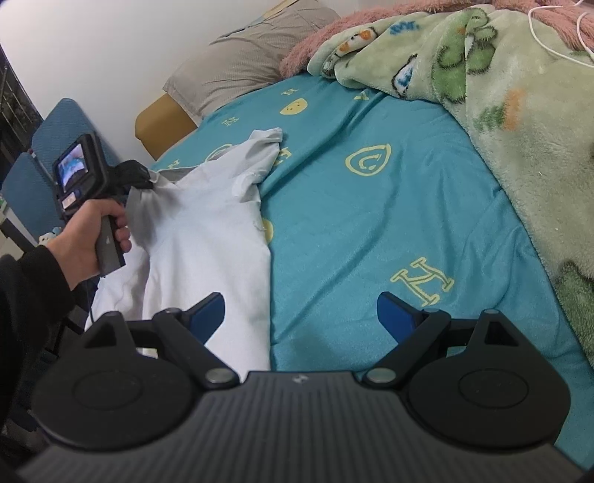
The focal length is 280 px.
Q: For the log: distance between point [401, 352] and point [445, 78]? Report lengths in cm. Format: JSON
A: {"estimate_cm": 36.7}
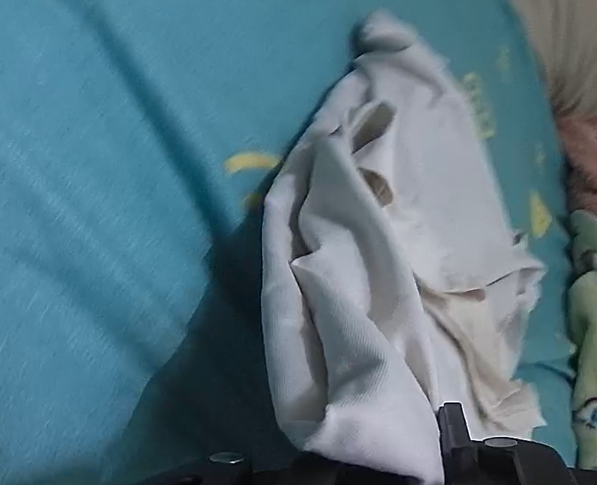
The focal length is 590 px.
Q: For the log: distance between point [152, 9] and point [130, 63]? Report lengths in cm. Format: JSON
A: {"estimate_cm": 3.7}
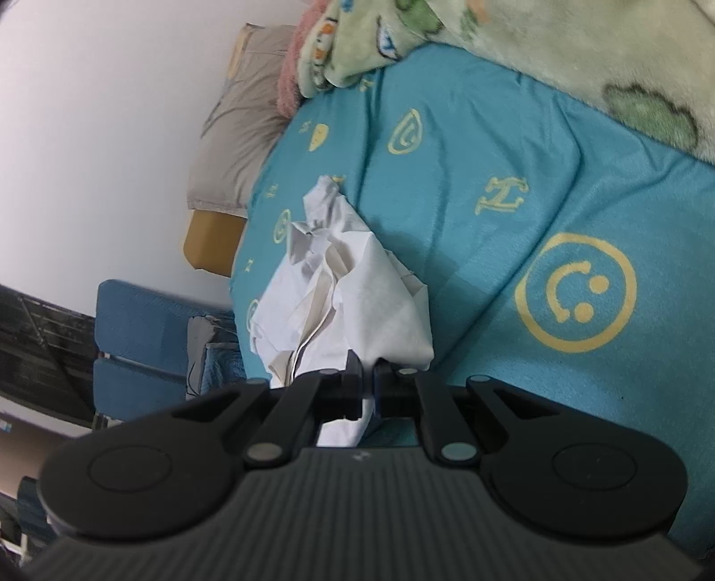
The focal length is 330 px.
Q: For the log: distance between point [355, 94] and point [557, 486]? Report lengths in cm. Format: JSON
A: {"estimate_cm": 64.1}
